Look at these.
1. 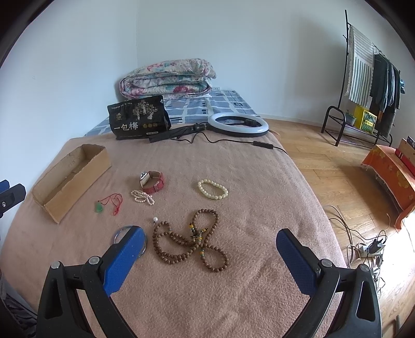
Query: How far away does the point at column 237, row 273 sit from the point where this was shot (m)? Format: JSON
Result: {"value_m": 0.210}
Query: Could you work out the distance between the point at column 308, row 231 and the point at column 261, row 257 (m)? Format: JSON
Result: {"value_m": 0.116}
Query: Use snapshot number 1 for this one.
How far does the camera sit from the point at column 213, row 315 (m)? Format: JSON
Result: {"value_m": 0.162}
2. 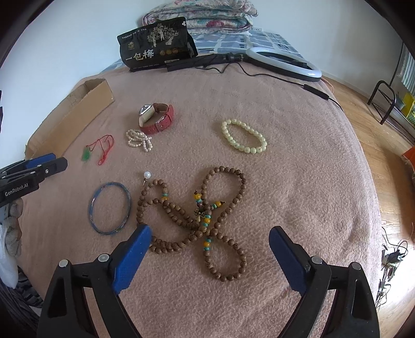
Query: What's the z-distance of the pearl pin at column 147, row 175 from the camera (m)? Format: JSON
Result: {"value_m": 0.185}
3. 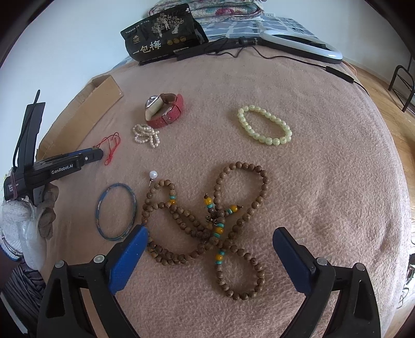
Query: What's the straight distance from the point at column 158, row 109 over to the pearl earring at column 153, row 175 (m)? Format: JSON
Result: {"value_m": 0.124}
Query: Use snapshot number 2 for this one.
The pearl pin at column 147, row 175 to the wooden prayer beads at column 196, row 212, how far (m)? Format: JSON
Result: {"value_m": 0.077}
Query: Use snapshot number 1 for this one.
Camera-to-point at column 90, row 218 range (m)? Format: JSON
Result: {"value_m": 0.277}
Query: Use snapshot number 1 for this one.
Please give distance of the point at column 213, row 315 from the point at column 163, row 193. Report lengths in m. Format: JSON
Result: {"value_m": 0.259}
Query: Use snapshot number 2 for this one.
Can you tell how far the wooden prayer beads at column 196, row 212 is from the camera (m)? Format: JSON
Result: {"value_m": 0.164}
